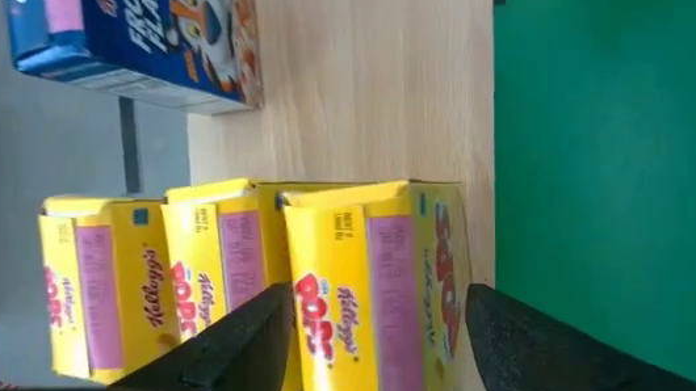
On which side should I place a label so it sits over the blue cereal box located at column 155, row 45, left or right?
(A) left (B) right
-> A
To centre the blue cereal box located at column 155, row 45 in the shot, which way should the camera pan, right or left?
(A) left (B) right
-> A
